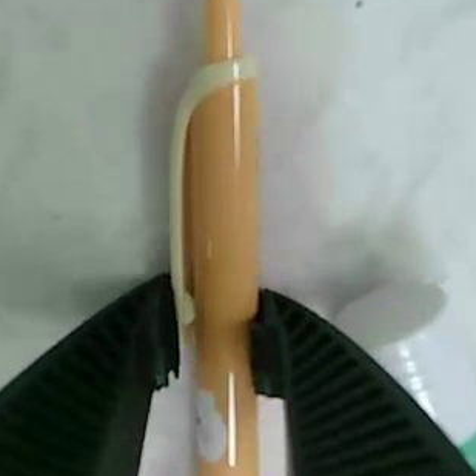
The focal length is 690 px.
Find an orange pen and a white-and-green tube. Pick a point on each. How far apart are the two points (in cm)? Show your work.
Orange pen: at (221, 185), depth ≈ 12.1 cm
White-and-green tube: at (435, 393), depth ≈ 12.4 cm
Gap in the image plane ≈ 5.3 cm
Depth gap = 12.4 - 12.1 = 0.3 cm
Straight-line distance = √(gap in the image plane² + depth gap²) = √(5.3² + 0.3²) = 5.3 cm
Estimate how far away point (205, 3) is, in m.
0.116
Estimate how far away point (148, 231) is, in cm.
12.5
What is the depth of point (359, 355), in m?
0.108
